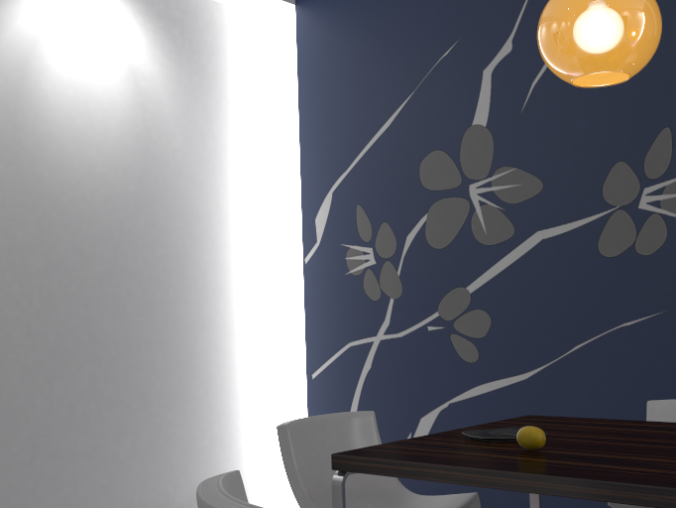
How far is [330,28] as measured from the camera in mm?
5467

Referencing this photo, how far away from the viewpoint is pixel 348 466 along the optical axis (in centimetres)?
248

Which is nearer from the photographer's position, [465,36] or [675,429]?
[675,429]

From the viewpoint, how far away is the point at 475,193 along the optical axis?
4.71 meters

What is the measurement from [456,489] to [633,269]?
1.54 metres

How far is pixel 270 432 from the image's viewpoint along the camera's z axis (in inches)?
222

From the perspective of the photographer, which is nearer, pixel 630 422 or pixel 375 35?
pixel 630 422

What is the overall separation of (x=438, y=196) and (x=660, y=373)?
60.5 inches

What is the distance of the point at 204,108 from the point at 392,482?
289cm

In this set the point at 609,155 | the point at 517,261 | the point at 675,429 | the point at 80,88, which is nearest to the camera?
the point at 675,429

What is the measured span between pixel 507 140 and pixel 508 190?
0.87ft

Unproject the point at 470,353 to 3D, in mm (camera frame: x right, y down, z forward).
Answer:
(710, 534, 4687)

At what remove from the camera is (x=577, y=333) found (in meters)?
4.27

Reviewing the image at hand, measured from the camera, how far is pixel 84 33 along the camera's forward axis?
4.86 metres

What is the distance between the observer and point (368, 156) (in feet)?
17.1

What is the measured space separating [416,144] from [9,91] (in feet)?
7.13

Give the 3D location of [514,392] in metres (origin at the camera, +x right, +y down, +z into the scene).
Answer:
(0.91, 0.71, 4.49)

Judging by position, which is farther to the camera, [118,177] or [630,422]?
[118,177]

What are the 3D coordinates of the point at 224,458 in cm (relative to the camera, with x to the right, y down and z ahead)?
(-69, 125, 534)

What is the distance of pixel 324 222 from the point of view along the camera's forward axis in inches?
214

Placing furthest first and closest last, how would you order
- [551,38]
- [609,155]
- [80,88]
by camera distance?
[80,88] → [609,155] → [551,38]

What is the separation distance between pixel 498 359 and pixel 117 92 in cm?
257

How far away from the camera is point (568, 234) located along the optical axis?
4.33 metres
